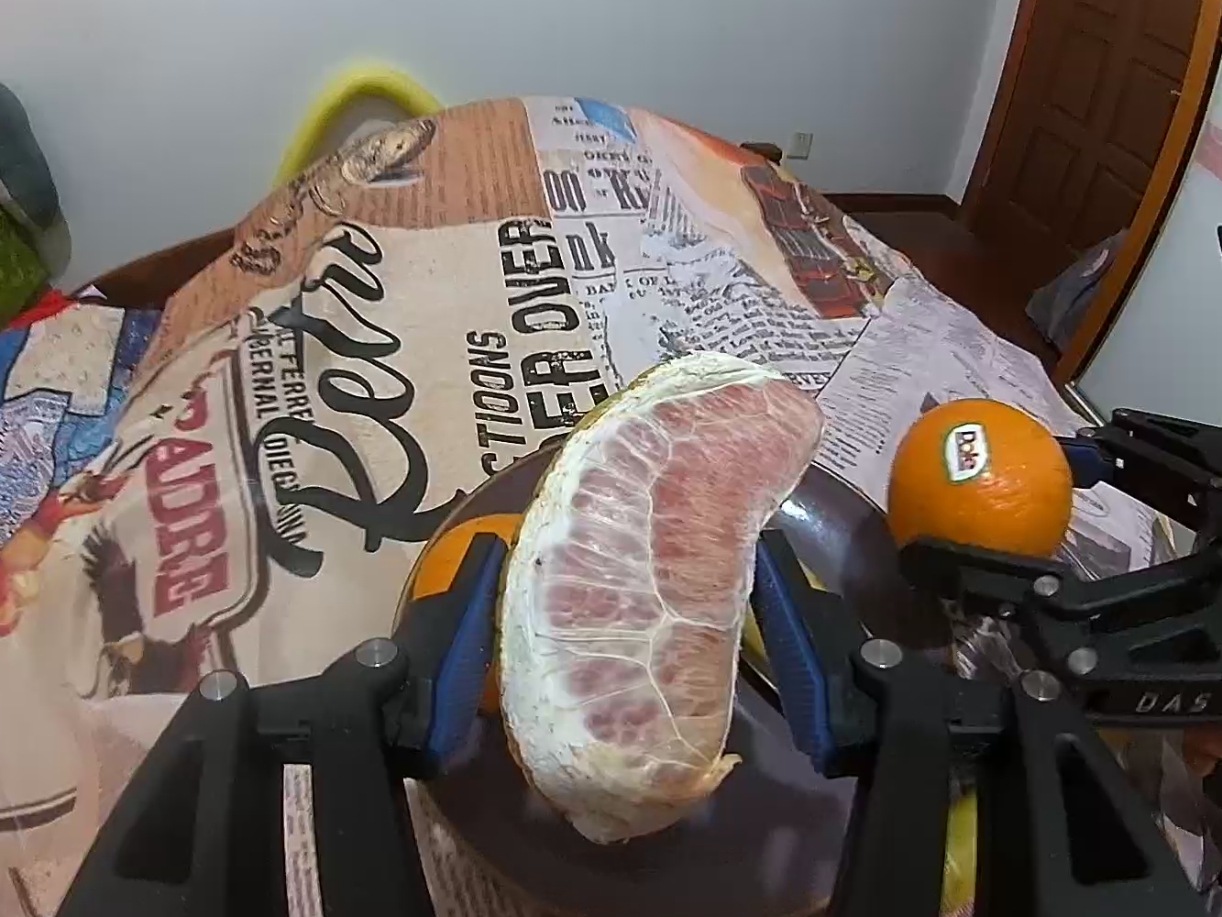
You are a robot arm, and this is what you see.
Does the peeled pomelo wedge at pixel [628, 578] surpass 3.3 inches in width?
no

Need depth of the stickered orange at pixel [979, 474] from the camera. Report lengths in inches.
The distance between the lens and the stickered orange at pixel [979, 474] is 5 inches.

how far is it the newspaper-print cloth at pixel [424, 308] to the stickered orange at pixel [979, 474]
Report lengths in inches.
Going straight from the newspaper-print cloth at pixel [424, 308] to the stickered orange at pixel [979, 474] covers 12 inches.

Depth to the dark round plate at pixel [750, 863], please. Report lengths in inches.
In this image, the depth of the dark round plate at pixel [750, 863] is roughly 5 inches.

